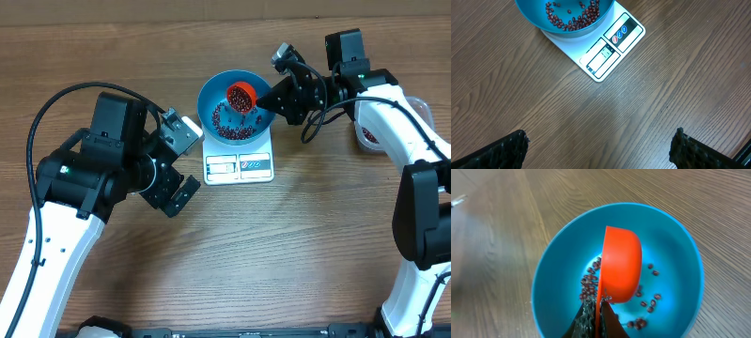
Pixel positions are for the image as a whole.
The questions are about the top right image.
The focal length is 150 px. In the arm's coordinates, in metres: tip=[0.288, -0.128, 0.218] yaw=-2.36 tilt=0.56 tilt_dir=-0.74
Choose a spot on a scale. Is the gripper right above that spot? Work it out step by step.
Scale: at (612, 49)
Going straight down, the gripper lands at: (603, 112)
Gap right in the image ≈ 0.016 m
Gap up in the image ≈ 0.129 m
Image right, in the arm's axes = (cos(yaw), sin(yaw)) = (cos(-2.36), sin(-2.36)) = (-0.710, -0.704)
Image up, in the arm's axes = (-sin(yaw), cos(yaw)) = (0.704, -0.710)
Move = gap right * image right + gap up * image up = 0.016 * (-0.710, -0.704) + 0.129 * (0.704, -0.710) = (0.079, -0.103) m
Target = tip + move = (0.288, -0.128) + (0.079, -0.103) = (0.367, -0.231) m
Distance to move = sqrt(0.079^2 + (-0.103)^2) = 0.130 m
Lined up (within 0.02 m)? 0.130 >= 0.02, so no
